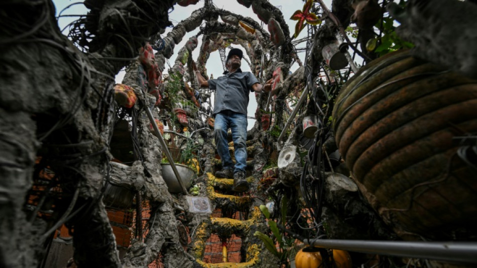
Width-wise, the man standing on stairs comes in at 0.40m.
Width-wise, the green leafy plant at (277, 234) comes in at 0.30m.
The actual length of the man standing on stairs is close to 1.75m.
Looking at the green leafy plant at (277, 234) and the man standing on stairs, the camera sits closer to the green leafy plant.
